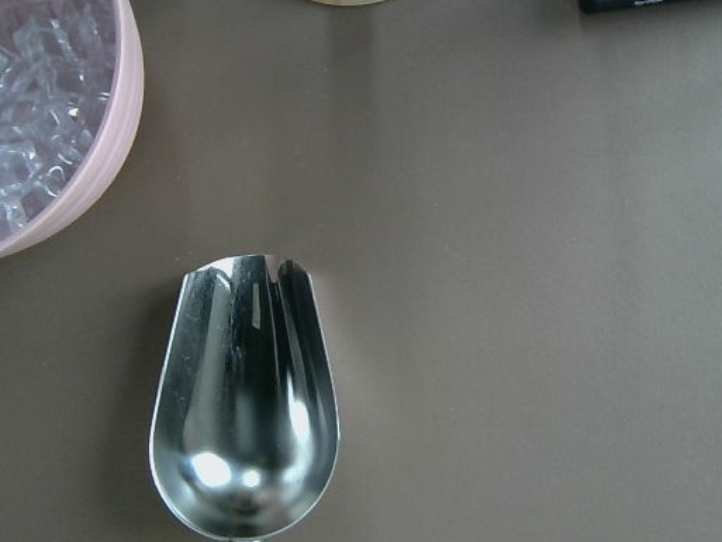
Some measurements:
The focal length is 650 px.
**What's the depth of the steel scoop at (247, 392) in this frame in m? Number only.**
0.348

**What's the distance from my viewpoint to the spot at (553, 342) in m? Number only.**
0.359

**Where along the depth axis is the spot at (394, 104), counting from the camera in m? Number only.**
0.372

